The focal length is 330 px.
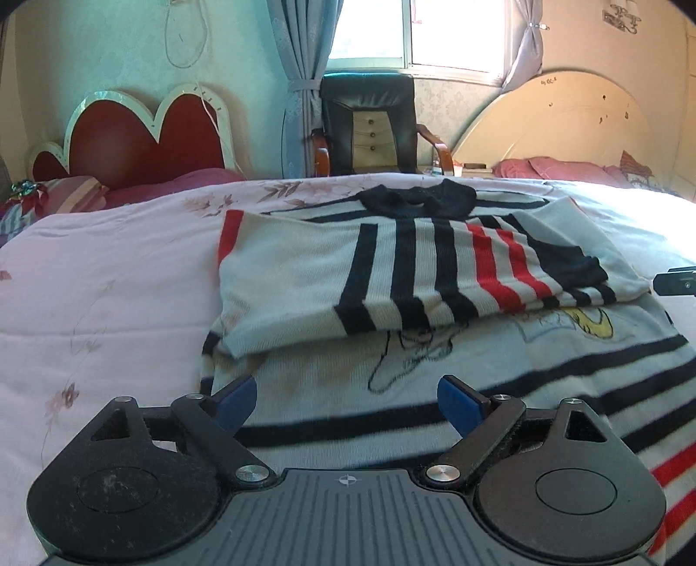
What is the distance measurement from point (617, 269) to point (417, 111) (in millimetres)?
1532

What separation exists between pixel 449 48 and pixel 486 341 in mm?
1764

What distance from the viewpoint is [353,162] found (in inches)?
56.06

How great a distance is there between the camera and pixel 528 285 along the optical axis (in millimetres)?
237

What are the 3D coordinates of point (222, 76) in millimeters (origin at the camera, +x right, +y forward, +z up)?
(-607, 1211, 1089)

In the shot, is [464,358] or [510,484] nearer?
[510,484]

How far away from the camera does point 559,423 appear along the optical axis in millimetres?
72

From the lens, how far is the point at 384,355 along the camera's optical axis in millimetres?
203

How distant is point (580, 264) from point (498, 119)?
161.8cm

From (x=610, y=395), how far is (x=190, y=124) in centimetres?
173.0

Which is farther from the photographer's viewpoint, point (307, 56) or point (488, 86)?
point (488, 86)

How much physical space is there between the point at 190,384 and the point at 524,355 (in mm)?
219

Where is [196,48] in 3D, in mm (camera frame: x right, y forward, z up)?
(-729, 1082, 1222)

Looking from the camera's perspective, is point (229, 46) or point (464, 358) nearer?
point (464, 358)

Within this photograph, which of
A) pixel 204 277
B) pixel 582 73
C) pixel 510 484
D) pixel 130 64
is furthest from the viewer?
pixel 582 73

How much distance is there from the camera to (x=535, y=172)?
147.4 cm

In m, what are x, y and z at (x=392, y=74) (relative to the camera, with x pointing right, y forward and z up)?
(0.208, 1.241, 1.058)

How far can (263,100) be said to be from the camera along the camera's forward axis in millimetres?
1328

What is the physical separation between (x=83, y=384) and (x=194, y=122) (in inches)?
60.42

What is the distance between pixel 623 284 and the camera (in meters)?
0.24

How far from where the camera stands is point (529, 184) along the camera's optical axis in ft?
1.43

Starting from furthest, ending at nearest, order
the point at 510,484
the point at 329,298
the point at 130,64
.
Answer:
1. the point at 130,64
2. the point at 329,298
3. the point at 510,484

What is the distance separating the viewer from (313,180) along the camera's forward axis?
42.3 cm
